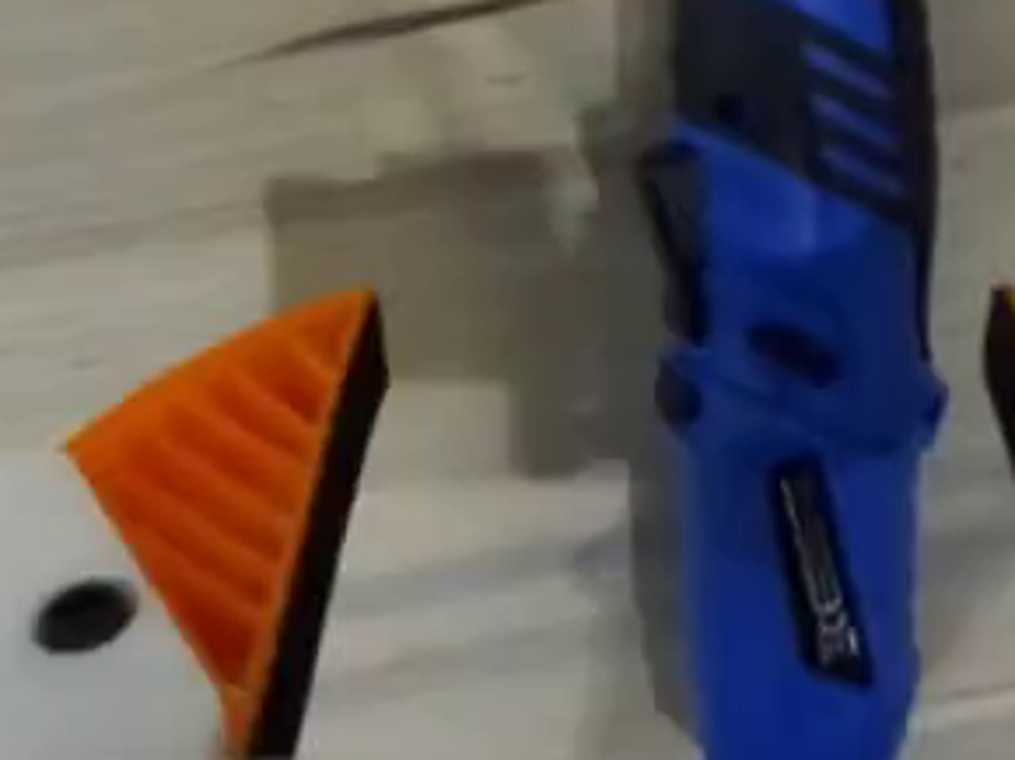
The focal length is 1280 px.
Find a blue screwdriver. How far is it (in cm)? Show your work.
Location: (789, 162)
Edges: (662, 358), (925, 348)
Size in pixels = √((925 - 662)² + (358 - 348)²) = 263 px
True size ≈ 4.8 cm
Depth = focal length × true size / size in pixels = 1280 × 4.8 / 263 = 23.4 cm
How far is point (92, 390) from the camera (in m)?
0.25
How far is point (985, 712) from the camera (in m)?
0.30
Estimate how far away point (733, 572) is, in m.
0.24
